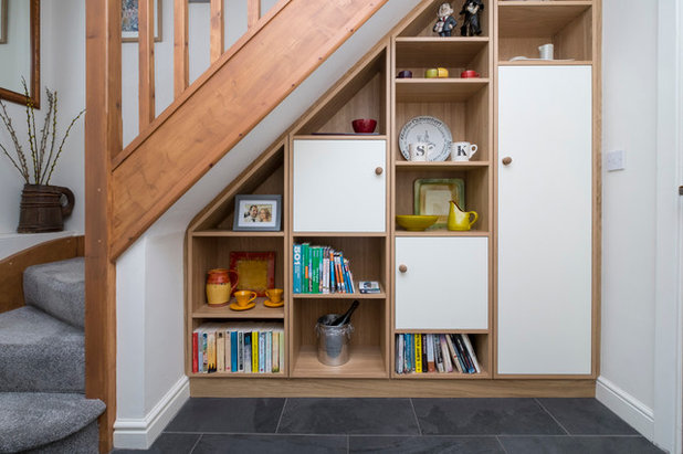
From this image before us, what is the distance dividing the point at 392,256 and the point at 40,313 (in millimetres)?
1603

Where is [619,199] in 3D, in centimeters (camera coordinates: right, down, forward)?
(120, -12, 144)

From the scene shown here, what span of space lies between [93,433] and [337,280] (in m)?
1.07

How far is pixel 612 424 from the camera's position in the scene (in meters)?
1.36

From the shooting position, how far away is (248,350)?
158 cm

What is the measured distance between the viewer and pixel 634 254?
1.37 metres

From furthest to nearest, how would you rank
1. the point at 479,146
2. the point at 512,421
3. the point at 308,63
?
the point at 479,146 → the point at 512,421 → the point at 308,63

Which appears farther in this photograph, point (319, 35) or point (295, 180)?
point (295, 180)

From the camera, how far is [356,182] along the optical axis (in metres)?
1.55

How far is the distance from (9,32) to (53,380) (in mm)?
1719

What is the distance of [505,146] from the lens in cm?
155

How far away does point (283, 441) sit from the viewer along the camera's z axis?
128 centimetres

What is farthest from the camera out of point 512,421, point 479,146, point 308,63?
point 479,146

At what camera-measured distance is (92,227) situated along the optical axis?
1.19 m

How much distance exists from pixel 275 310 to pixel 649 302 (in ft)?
5.12

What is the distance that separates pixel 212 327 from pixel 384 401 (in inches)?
35.0

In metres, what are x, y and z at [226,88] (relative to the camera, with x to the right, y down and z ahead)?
(-0.40, -0.48, 1.16)

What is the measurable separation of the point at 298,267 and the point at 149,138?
2.65ft

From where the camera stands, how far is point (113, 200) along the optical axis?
3.92ft

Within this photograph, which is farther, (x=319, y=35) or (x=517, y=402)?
(x=517, y=402)

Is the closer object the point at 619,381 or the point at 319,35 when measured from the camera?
the point at 319,35

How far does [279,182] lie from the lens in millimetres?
1896

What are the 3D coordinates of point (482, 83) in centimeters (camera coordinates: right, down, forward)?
(66, -67, 157)
